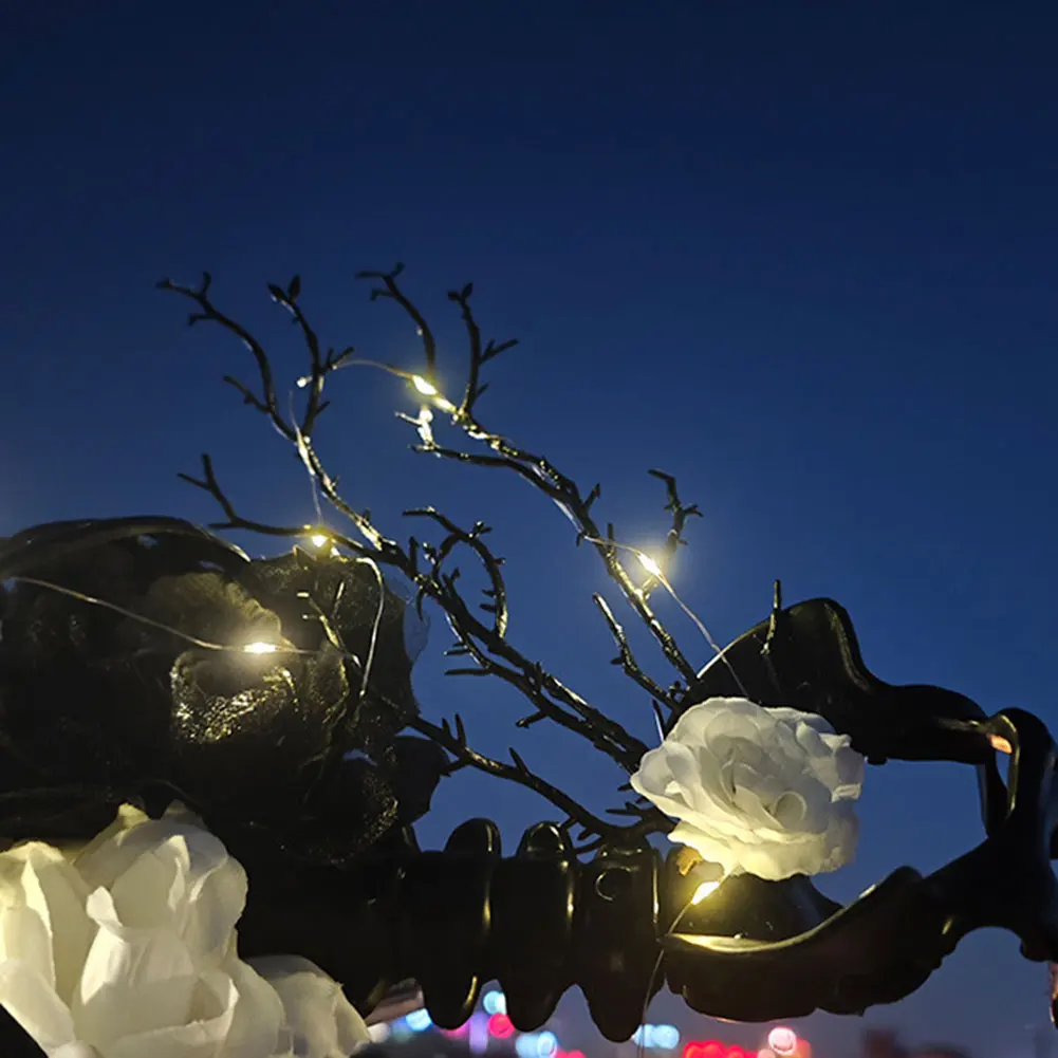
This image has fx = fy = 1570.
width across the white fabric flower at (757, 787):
5.6 cm.
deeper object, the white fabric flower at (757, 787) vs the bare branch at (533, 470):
The bare branch.
